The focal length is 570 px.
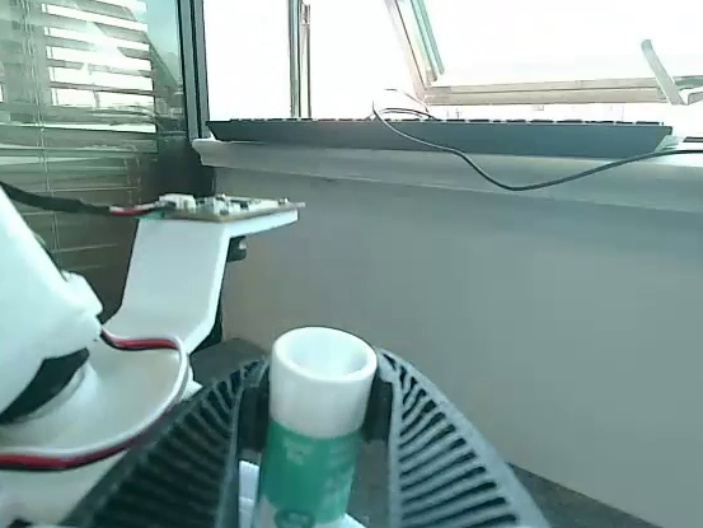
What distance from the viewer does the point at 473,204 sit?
47.6 centimetres

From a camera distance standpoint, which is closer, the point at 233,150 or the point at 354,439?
the point at 354,439

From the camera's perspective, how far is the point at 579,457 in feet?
1.502

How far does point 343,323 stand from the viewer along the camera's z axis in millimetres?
610

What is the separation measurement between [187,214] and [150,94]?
589mm

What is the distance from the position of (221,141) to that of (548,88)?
0.493m

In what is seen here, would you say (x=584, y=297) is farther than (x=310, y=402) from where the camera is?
Yes

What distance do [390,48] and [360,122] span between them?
51.3 centimetres

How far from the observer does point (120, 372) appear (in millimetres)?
149

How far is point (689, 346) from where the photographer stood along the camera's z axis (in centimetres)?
38.9

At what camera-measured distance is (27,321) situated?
0.116 m

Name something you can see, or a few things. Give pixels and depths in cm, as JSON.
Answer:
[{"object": "glue stick", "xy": [312, 451], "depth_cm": 11.5}]

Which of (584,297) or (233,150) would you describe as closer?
(584,297)

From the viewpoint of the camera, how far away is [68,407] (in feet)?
0.445

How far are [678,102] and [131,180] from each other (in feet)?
2.275

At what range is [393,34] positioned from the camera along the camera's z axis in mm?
955

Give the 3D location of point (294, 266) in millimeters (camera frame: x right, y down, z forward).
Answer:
(-65, 3, 646)

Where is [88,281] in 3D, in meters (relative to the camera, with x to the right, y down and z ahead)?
(-0.313, 0.021, 0.682)
